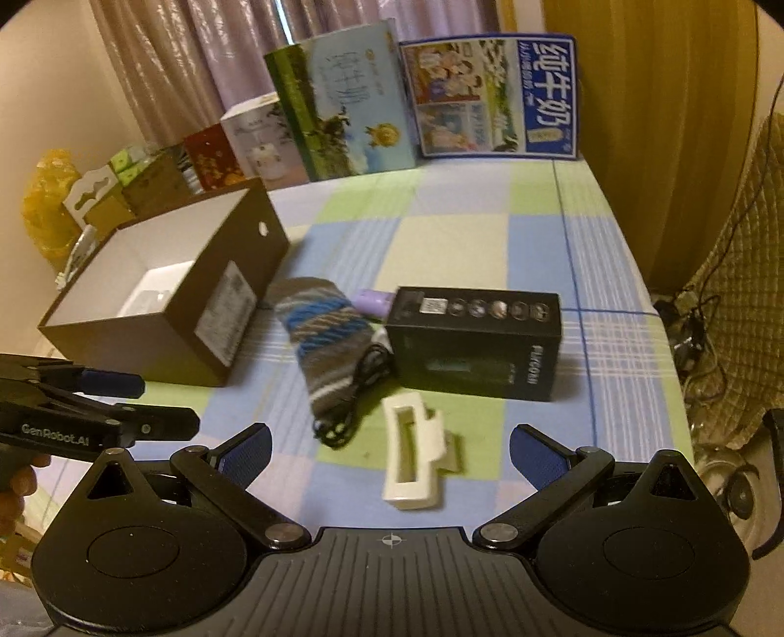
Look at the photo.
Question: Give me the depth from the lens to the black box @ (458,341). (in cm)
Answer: 25.6 centimetres

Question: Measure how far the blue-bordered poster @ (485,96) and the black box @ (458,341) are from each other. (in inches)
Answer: 18.5 inches

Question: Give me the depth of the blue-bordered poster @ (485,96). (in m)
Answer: 0.485 metres

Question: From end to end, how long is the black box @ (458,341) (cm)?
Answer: 12.2 centimetres

